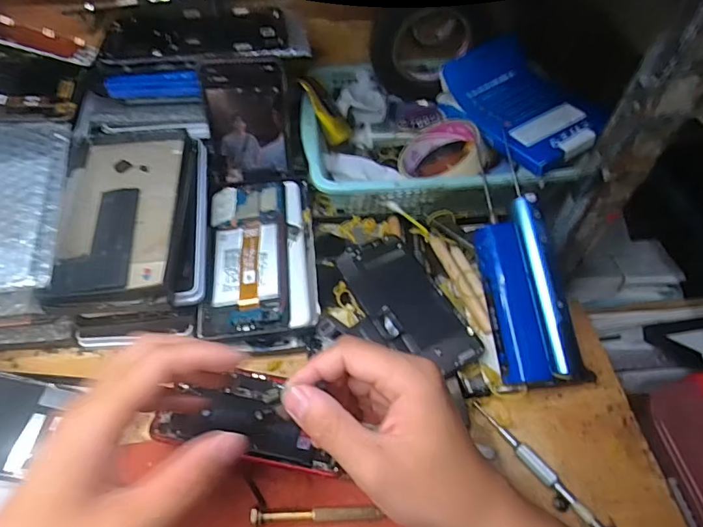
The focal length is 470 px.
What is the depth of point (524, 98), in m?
0.458
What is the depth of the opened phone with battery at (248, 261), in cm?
43.1
